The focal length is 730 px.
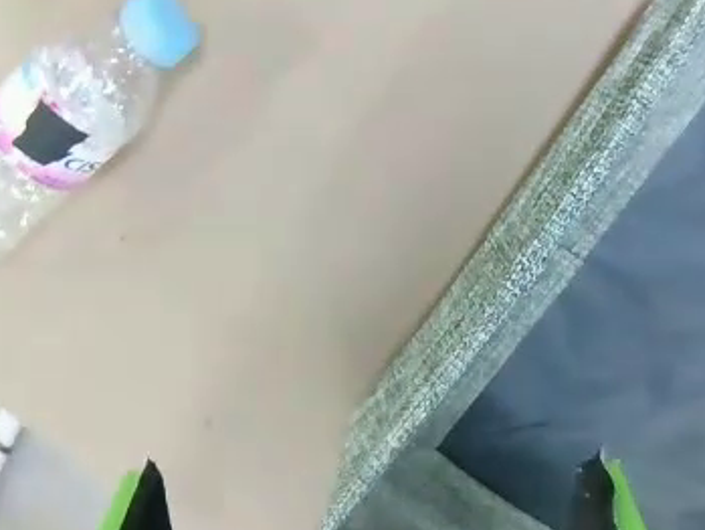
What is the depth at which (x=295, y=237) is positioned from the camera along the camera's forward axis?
0.313m

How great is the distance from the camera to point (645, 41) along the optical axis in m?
0.230

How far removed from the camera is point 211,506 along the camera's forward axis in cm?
35.4

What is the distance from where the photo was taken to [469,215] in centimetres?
29.6

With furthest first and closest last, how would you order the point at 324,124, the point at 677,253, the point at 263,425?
the point at 263,425, the point at 324,124, the point at 677,253

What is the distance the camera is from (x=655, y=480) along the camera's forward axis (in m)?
0.298

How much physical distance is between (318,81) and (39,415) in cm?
22.9

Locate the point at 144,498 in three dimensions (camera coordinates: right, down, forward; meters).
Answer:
(-0.037, 0.041, 0.123)

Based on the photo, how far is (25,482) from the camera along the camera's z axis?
1.373 m

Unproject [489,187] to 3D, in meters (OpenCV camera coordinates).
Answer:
(0.056, -0.032, 0.292)

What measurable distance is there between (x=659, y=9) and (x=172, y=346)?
0.839 ft

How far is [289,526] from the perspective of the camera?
347 millimetres

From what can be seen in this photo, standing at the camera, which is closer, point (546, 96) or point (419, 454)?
point (546, 96)

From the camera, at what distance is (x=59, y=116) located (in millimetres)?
304

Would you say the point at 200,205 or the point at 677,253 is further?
the point at 200,205

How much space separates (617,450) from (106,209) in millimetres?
256

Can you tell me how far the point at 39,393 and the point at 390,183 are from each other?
21.6 cm

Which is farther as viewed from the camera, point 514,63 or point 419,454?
point 419,454

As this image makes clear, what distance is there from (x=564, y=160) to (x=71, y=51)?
0.222 m

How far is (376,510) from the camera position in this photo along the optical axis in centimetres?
30.6

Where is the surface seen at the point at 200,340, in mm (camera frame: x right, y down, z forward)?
(-70, 35, 334)

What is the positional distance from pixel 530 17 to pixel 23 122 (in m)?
0.224

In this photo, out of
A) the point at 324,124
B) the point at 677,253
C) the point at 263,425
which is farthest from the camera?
the point at 263,425
